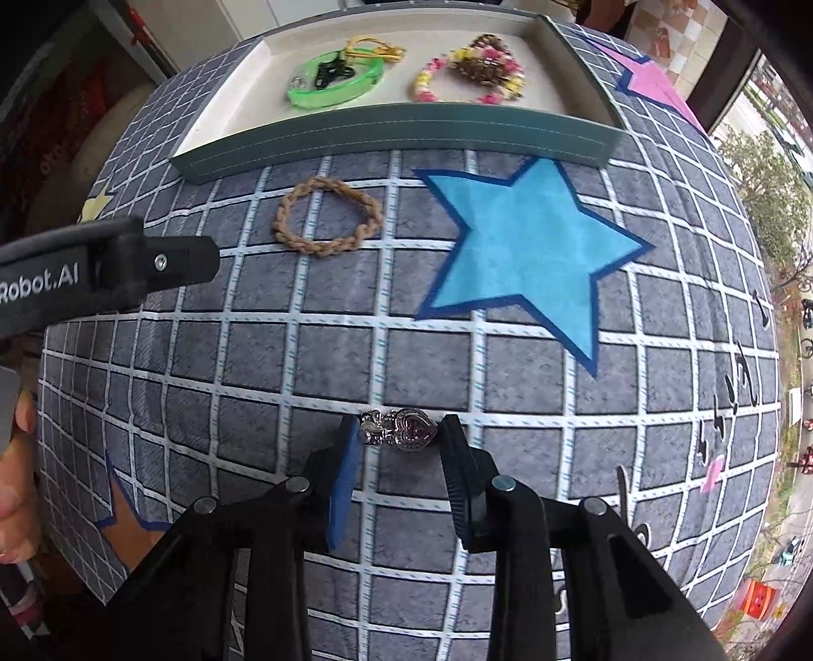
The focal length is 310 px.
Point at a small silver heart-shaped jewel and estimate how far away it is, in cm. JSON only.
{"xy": [407, 432], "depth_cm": 12.5}
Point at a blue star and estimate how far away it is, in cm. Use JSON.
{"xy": [524, 249], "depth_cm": 13.9}
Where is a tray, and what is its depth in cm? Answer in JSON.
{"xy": [397, 143], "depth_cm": 15.4}
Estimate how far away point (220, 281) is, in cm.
15.9
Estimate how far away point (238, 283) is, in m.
0.157
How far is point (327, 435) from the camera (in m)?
0.136
